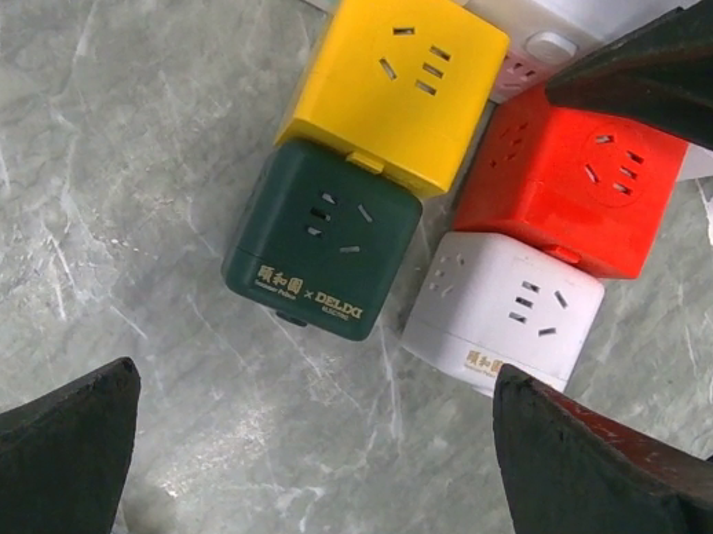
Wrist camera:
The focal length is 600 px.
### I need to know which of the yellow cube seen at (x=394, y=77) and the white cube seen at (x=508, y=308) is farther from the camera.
The white cube sits farther back.

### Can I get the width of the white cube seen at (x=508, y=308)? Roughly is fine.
69 millimetres wide.

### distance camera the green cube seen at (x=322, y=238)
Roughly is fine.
The green cube seen at (x=322, y=238) sits about 205 millimetres away.

